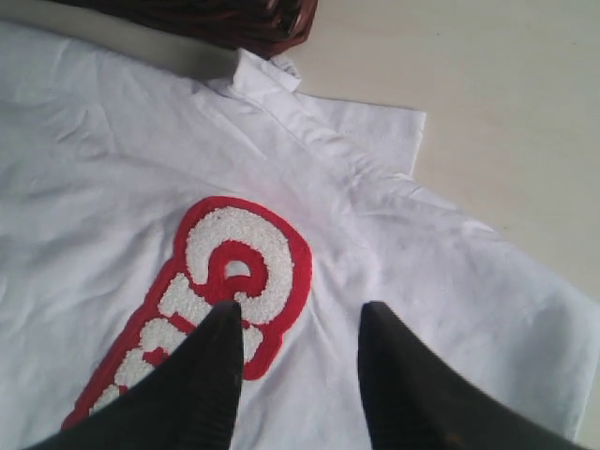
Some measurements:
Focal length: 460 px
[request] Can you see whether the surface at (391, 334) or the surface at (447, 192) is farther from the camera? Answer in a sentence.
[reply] The surface at (447, 192) is further away.
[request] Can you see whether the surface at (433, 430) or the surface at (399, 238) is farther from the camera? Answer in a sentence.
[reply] The surface at (399, 238) is further away.
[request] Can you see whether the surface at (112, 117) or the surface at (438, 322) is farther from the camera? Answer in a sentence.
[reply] The surface at (112, 117) is further away.
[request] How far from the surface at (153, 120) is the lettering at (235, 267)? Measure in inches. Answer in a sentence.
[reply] That's roughly 4 inches.
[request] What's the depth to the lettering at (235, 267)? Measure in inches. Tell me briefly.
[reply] Maybe 11 inches.
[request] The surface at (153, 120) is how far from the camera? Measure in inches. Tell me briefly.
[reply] Somewhere near 12 inches.
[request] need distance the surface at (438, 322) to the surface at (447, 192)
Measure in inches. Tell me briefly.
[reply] Estimated: 3 inches.
